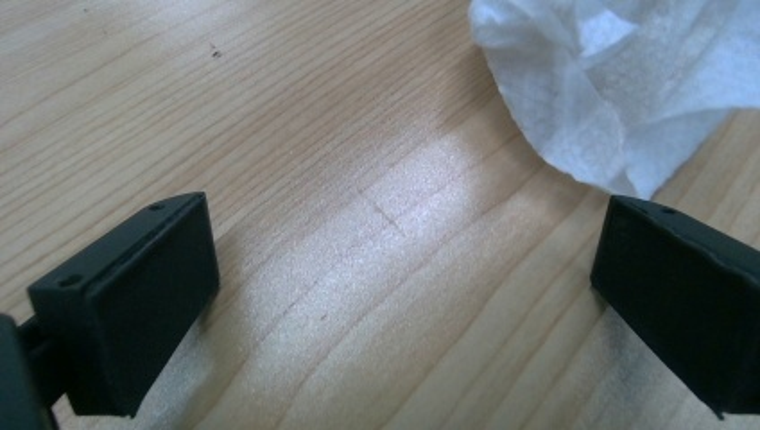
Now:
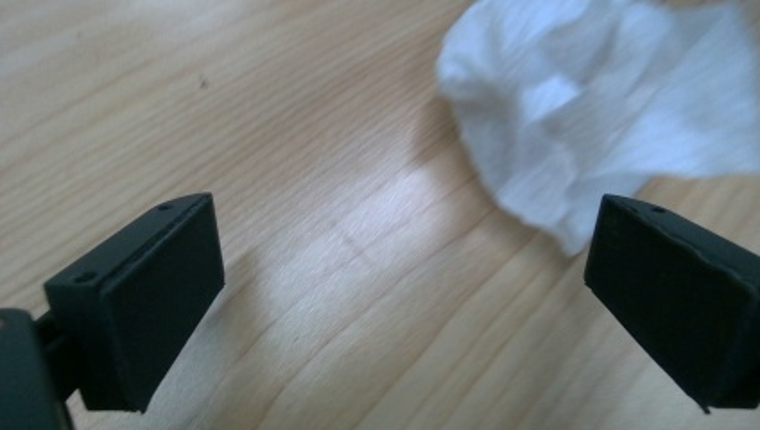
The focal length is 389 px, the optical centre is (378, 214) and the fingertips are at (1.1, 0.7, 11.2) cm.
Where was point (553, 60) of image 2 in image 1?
[602, 1]
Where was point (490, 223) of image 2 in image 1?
[533, 186]
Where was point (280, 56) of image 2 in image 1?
[296, 23]
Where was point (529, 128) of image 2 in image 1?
[579, 72]
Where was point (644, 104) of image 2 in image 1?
[712, 38]
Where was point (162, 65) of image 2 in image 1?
[172, 37]
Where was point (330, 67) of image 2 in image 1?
[350, 32]
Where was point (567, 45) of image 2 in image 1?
out of view
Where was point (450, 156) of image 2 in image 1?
[485, 118]
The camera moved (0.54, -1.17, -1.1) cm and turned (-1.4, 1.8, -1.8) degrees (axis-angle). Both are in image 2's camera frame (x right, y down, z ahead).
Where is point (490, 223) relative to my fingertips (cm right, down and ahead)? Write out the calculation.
Same point in image 1: (533, 186)
Lens distortion: small
With the camera's turn undone = (533, 186) rotated by (1.4, -1.8, 1.8) degrees = (520, 181)
Disparity in y = 181 - 223 = -42 px
Pixels from centre = 181 - 214 = -33 px
Depth = (focal length * move down - pixels from centre * move ahead) / disparity = (389 * (-1.17) - (-33) * (-1.1)) / (-42) = (-455.13 - 36.3) / (-42) = -491.43 / (-42) = 11.7 cm
Right of the camera = (x - centre x) * depth / focal length = (490 - 378) * 11.7 / 389 = 3.4 cm
Down from the camera = (y - centre y) * depth / focal length = (223 - 214) * 11.7 / 389 = 0.3 cm
Offset = (right, down, depth) - fingertips = (3.4, 0.3, 11.7) - (1.1, 0.7, 11.2) = (2.3, -0.4, 0.5) cm
Between the fingers? maybe
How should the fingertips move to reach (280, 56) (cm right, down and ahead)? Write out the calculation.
Same point in image 1: (296, 23)
Lens distortion: small
With the camera's turn undone = (296, 23) rotated by (1.4, -1.8, 1.8) degrees = (288, 7)
Disparity in y = 7 - 56 = -49 px
Pixels from centre = 7 - 214 = -207 px
Depth = (focal length * move down - pixels from centre * move ahead) / disparity = (389 * (-1.17) - (-207) * (-1.1)) / (-49) = (-455.13 - 227.7) / (-49) = -682.83 / (-49) = 13.9 cm
Right of the camera = (x - centre x) * depth / focal length = (280 - 378) * 13.9 / 389 = -3.5 cm
Down from the camera = (y - centre y) * depth / focal length = (56 - 214) * 13.9 / 389 = -5.6 cm
Offset = (right, down, depth) - fingertips = (-3.5, -5.6, 13.9) - (1.1, 0.7, 11.2) = (-4.6, -6.3, 2.7) cm
Between the fingers? no
